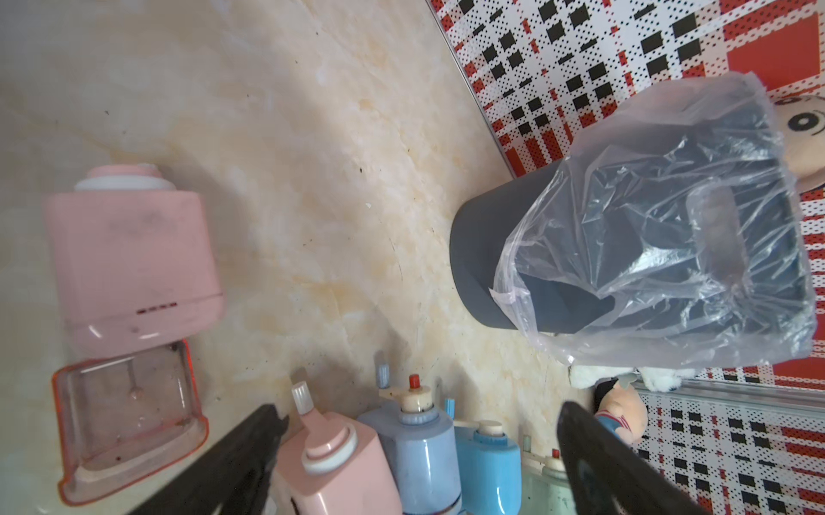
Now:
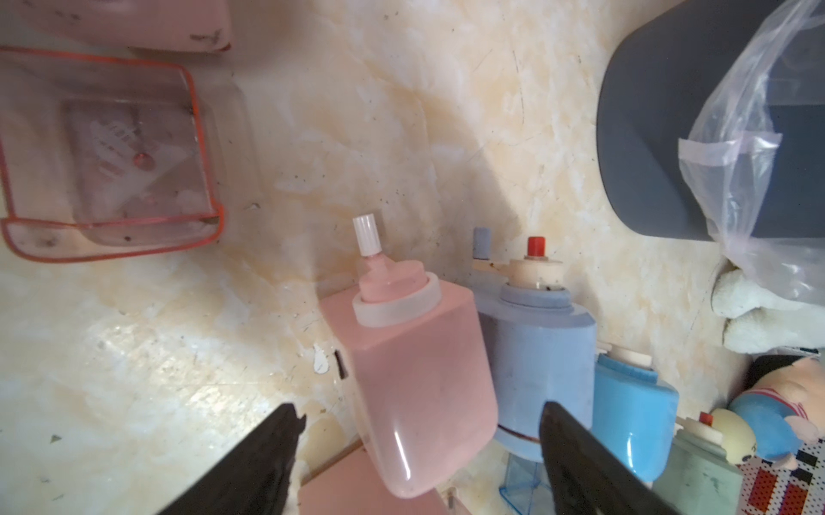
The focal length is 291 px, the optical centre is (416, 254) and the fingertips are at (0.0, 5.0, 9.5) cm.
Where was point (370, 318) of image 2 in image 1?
[313, 471]
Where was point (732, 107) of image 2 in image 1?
[506, 274]
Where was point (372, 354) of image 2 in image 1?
[318, 497]
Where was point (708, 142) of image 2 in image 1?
[500, 292]
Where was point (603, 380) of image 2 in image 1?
[475, 452]
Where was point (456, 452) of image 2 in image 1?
out of view
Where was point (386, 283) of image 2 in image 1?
[322, 442]
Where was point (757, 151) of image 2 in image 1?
[522, 295]
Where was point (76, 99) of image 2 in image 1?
[88, 369]
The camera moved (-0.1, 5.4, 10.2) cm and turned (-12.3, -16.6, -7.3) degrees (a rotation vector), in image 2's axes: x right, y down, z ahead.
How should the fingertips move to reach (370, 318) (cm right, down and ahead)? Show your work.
Match in image 1: (313, 471)
Lens distortion: small, but non-square pixels can throw off triangulation
Depth by eye: about 10.0 cm
Right of the camera = (x - centre x) * depth / focal length = (370 - 416) * 10.0 / 291 = -1.6 cm
Down from the camera = (y - centre y) * depth / focal length = (318 - 254) * 10.0 / 291 = 2.2 cm
From the fingertips = (right, down, depth) - fingertips = (-1.6, 2.2, 10.0) - (0.0, 5.0, 9.5) = (-1.6, -2.8, 0.5) cm
Between the fingers? no
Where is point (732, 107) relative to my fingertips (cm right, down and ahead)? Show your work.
Match in image 1: (506, 274)
Lens distortion: small, but non-square pixels can throw off triangulation
Depth by eye: about 16.1 cm
Right of the camera: about 17.6 cm
Down from the camera: about -7.7 cm
From the fingertips = (right, down, depth) - fingertips = (17.6, -7.7, 16.1) - (0.0, 5.0, 9.5) = (17.6, -12.7, 6.6) cm
Between the fingers? no
